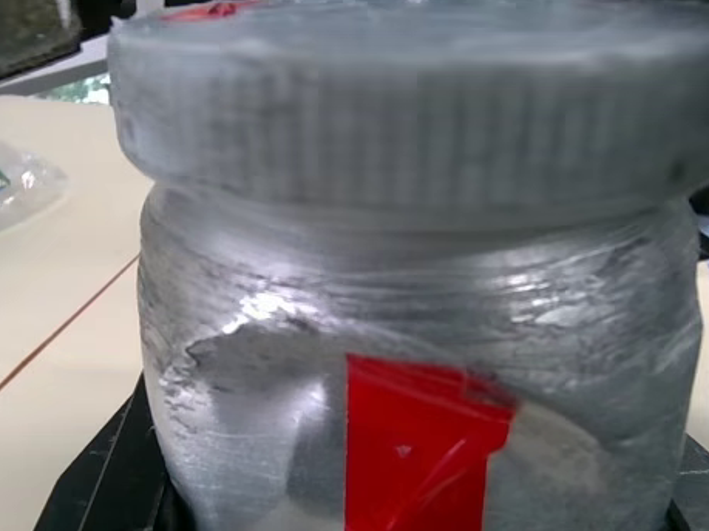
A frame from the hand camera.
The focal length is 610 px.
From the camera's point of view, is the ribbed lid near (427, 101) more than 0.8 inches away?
Yes

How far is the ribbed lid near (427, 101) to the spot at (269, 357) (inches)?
1.0

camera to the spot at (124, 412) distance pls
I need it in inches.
2.8

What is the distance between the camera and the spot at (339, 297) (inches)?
2.1

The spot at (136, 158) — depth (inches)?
2.3

